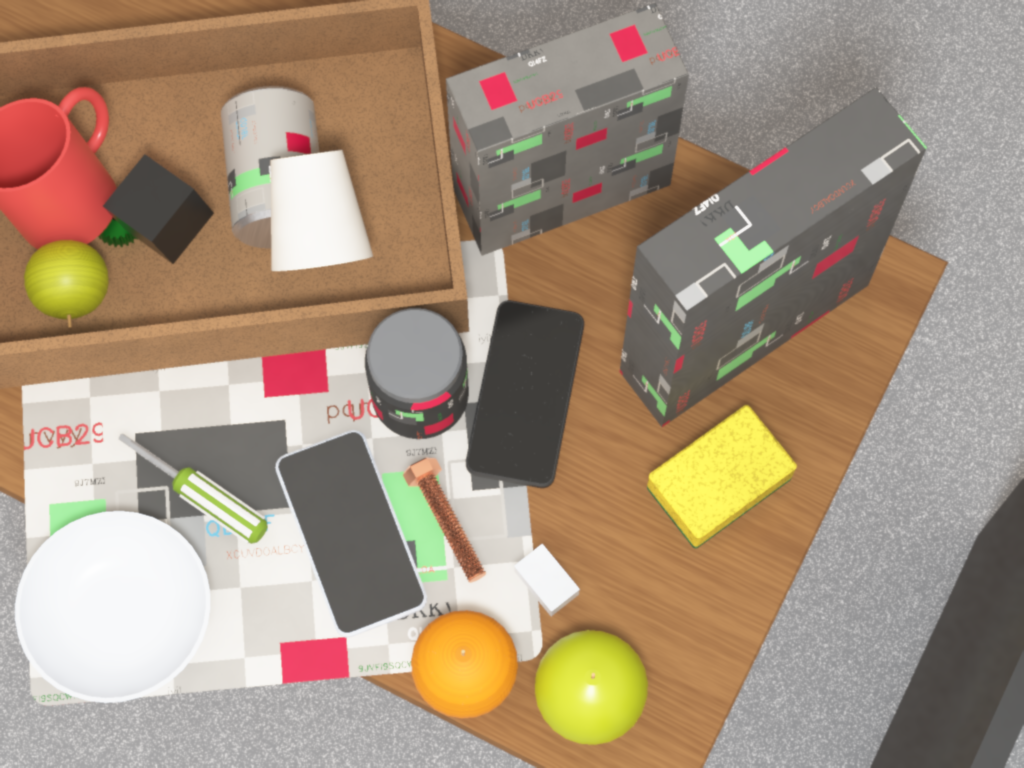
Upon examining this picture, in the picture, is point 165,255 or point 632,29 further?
point 165,255

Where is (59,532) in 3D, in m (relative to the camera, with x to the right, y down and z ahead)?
(-0.339, 0.111, 1.678)

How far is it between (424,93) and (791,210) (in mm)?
428

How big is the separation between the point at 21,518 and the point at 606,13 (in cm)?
86.7

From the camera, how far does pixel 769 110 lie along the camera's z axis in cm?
252.3

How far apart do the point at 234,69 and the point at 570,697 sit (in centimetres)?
59.8

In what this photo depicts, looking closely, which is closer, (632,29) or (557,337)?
(632,29)

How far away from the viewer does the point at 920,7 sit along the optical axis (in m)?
2.563

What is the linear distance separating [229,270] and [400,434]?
196mm

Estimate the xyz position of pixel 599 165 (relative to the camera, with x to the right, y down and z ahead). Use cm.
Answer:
(6.7, -16.6, 170.4)

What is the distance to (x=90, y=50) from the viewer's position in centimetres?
177.2

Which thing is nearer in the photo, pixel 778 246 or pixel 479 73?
pixel 778 246

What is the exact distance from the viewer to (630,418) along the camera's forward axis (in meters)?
1.743

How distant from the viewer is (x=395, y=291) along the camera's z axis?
177.2 cm

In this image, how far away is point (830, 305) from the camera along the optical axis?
68.90 inches

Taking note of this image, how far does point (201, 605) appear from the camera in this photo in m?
1.670

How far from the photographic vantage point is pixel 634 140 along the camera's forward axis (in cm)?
168.5
